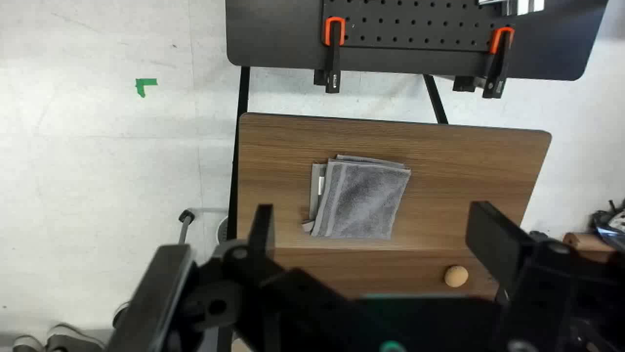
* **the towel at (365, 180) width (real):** 15.9 centimeters
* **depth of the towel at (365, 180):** 70.8 centimeters
